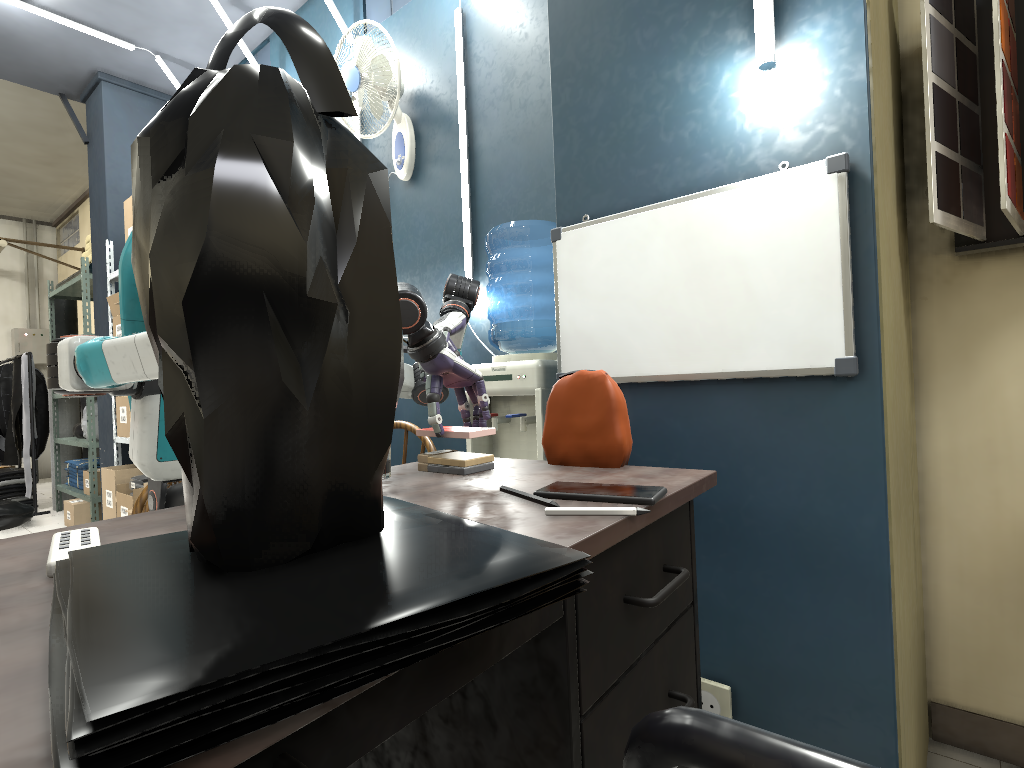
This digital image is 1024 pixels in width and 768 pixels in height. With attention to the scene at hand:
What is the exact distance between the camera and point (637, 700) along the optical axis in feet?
2.089

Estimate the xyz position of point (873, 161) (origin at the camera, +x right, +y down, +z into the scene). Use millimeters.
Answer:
(550, -339, 828)

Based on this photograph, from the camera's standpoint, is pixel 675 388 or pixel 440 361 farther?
pixel 675 388

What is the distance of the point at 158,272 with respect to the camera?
0.329 metres

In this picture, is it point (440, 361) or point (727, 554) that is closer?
point (440, 361)

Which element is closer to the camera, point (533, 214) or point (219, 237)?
point (219, 237)

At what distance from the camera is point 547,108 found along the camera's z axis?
1957 millimetres

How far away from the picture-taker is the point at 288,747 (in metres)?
0.290

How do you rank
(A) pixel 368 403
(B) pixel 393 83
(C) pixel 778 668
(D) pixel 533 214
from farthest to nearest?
(B) pixel 393 83 → (D) pixel 533 214 → (C) pixel 778 668 → (A) pixel 368 403

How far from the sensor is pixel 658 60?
3.406 ft

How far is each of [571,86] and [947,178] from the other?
30.09 inches

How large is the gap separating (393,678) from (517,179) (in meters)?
1.958

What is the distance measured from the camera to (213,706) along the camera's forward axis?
21.9 cm

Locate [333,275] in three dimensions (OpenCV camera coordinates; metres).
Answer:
(-0.129, -0.078, 0.393)

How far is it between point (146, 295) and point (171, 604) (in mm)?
202

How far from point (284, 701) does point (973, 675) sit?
5.323ft

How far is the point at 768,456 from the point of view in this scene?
3.052ft

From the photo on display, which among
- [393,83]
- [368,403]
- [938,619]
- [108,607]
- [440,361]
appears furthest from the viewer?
[393,83]

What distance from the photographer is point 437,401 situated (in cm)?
88.9

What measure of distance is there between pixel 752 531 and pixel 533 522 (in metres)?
0.573

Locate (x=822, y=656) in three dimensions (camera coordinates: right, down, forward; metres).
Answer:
(0.505, 0.443, 0.885)

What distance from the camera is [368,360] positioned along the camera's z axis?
415mm

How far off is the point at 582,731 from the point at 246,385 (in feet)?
1.497
